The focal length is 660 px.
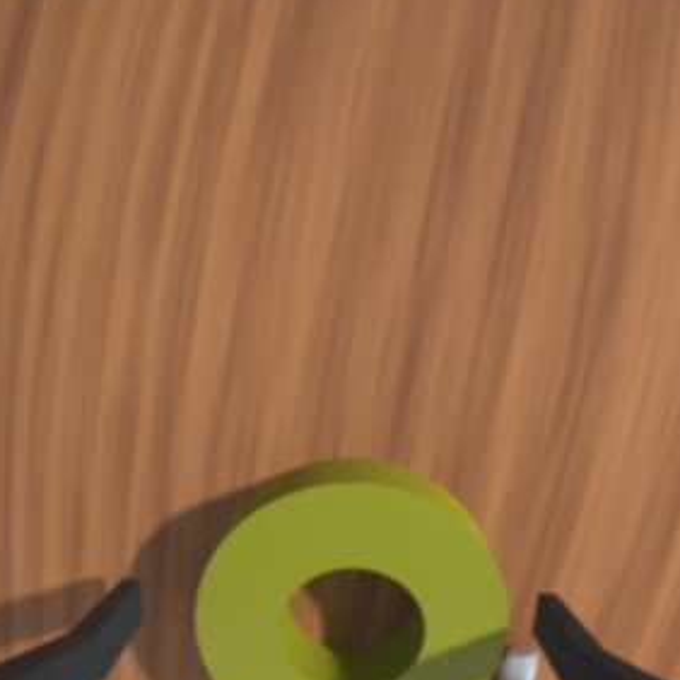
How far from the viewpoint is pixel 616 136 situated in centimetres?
13.9

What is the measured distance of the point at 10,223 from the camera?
0.14 metres

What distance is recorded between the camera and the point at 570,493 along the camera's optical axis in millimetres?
146

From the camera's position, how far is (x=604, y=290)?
0.14 meters

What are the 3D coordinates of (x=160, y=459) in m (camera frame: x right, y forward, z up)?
(-0.042, 0.147, -0.027)

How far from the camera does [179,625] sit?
15.0 cm

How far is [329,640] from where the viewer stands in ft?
0.49

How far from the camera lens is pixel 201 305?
0.14 metres

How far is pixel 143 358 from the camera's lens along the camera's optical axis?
0.14 m

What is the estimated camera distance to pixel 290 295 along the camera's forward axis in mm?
143

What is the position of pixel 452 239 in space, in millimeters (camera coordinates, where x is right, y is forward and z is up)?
(24, 142, 22)
